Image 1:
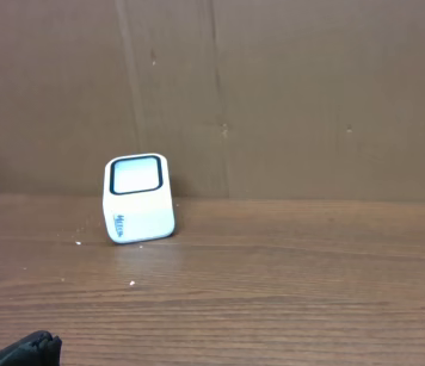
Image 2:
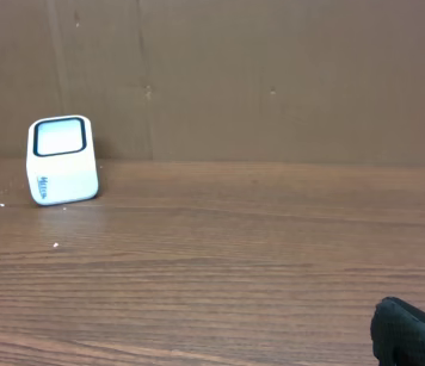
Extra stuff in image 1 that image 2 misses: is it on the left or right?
Left.

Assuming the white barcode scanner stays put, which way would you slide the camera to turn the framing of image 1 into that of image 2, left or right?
Right.

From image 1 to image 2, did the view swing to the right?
Yes.

